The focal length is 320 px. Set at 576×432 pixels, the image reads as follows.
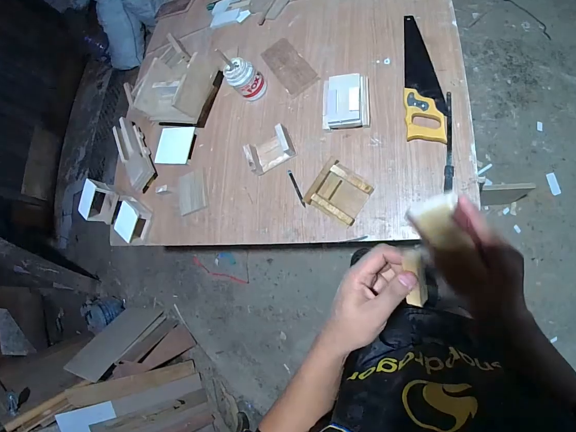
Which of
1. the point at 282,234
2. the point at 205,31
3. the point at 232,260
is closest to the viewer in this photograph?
the point at 282,234

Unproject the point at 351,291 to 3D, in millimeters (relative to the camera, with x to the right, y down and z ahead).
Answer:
(62, 76, 309)

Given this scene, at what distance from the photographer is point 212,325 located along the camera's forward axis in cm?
176.3

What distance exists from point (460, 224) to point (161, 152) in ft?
3.146

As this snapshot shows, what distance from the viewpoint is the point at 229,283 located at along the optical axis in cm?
174.1

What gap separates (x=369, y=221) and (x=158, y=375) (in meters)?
1.499

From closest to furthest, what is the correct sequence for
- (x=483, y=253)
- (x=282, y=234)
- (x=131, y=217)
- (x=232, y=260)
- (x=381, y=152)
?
(x=483, y=253), (x=381, y=152), (x=282, y=234), (x=131, y=217), (x=232, y=260)

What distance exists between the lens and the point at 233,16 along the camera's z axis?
0.989 metres

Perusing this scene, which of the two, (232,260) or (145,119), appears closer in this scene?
(145,119)

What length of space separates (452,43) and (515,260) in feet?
2.303

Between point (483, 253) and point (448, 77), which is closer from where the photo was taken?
point (483, 253)

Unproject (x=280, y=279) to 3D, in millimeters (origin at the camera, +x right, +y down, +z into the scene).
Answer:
(-45, 323, 1627)

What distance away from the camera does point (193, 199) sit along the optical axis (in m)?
0.919

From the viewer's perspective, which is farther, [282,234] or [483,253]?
[282,234]

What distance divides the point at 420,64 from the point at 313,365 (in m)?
0.738

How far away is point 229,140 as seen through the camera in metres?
0.909

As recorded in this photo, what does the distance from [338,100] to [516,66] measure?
1.282 metres

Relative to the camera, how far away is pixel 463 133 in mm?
650

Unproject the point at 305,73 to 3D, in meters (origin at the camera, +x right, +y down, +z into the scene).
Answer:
(0.027, -0.389, 0.816)

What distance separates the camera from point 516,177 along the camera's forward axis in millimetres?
1201

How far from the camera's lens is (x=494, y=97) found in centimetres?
127.1

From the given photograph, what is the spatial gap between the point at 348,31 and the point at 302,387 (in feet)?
2.909

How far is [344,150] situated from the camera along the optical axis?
2.487 ft
